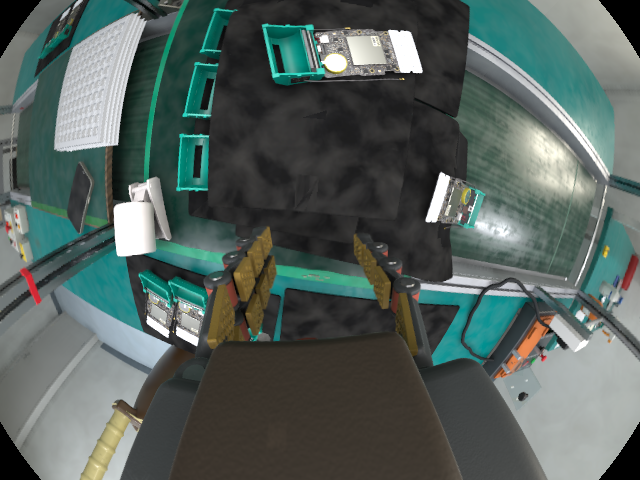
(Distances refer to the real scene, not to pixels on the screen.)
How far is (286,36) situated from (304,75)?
0.211 ft

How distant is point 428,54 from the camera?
19.2 centimetres

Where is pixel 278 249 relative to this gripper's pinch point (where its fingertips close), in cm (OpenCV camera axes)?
(-5.1, 0.0, 12.5)

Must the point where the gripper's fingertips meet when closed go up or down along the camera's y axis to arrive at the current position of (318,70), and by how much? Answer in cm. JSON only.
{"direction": "up", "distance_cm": 18.3}

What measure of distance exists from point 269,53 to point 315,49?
0.051 meters

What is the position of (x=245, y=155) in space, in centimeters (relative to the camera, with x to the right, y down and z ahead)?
(-8.2, -9.3, 22.2)

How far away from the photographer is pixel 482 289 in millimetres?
329

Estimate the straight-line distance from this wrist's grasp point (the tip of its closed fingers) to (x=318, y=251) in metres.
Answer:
0.121

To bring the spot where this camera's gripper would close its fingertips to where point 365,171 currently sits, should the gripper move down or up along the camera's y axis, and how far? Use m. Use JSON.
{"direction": "up", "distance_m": 0.091}

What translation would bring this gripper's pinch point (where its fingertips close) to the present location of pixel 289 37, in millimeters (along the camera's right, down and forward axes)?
(-29, -236, 2)

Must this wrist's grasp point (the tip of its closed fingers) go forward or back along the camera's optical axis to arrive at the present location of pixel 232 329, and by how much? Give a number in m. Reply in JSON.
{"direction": "back", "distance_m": 0.080}

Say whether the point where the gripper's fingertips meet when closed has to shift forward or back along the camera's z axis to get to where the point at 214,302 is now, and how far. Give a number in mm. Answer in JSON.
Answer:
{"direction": "back", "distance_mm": 86}

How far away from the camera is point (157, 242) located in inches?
11.44

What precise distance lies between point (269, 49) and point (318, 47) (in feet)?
0.175

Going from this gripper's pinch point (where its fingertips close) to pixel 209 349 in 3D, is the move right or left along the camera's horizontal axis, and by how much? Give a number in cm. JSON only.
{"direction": "left", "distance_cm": 3.3}

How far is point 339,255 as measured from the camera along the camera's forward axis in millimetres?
291

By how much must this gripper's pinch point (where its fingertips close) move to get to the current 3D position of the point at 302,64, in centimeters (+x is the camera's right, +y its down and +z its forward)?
(-1.4, -19.8, 1.4)

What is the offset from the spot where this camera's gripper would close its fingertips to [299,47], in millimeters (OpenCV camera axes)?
(-17, -218, 5)

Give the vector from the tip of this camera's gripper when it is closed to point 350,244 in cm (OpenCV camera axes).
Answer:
(4.4, -0.7, 11.7)

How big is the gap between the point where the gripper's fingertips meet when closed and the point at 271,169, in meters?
0.123
